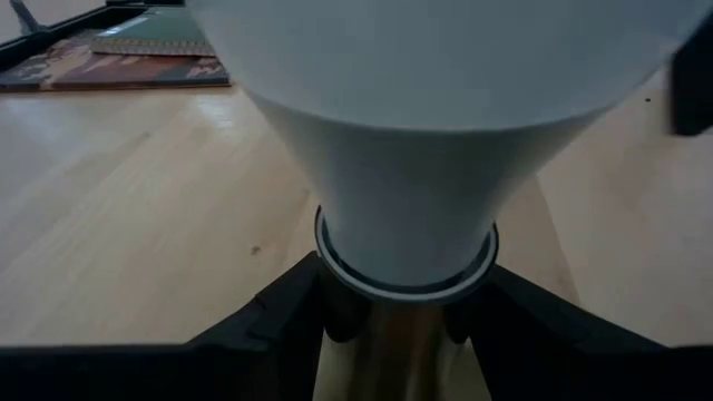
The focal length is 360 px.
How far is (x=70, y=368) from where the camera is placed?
0.035 m

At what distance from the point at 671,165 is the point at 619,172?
0.036 metres

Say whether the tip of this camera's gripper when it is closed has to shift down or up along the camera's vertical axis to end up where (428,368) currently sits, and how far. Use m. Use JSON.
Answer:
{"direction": "down", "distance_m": 0.033}

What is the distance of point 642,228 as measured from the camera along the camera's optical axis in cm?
18.1

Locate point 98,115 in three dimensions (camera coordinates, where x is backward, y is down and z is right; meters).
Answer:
(-0.276, -0.068, -0.202)

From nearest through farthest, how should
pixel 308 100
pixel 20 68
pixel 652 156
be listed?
1. pixel 308 100
2. pixel 652 156
3. pixel 20 68

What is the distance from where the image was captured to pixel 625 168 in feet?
0.715

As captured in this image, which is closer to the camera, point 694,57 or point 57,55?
point 694,57

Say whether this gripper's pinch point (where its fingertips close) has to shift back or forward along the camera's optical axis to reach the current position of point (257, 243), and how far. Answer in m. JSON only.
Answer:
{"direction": "forward", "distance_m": 0.067}

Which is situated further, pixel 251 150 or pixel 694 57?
pixel 251 150

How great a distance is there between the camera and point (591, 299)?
0.151 m

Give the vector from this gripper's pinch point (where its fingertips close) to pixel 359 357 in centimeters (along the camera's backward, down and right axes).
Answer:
(-0.2, 2.9, -1.0)

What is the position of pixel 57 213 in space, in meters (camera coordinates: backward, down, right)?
(-0.194, 0.006, -0.164)

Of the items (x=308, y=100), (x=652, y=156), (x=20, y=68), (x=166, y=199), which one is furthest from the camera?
(x=20, y=68)

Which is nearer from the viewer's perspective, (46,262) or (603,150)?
(46,262)

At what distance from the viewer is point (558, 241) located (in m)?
0.176

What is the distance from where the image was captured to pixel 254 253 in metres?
0.172

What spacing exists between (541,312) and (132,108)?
12.55 inches

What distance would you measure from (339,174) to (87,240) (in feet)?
0.604

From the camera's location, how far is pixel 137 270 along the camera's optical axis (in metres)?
0.165

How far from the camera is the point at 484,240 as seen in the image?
0.077 meters

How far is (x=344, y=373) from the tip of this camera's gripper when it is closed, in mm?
46

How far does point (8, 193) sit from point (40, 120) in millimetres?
93

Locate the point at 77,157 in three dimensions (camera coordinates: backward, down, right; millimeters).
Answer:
(-234, -29, -185)

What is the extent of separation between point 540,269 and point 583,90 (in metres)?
0.142

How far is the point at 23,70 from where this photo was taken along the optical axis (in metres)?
0.330

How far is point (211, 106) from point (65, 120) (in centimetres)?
10.7
